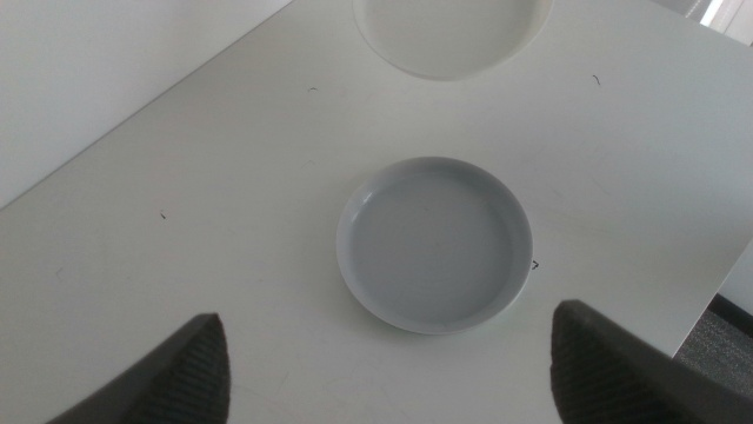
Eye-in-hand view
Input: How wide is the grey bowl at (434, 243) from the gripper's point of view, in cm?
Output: 18.0
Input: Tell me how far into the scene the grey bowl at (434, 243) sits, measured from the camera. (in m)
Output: 0.523
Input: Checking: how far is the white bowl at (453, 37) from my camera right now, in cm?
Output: 52.5
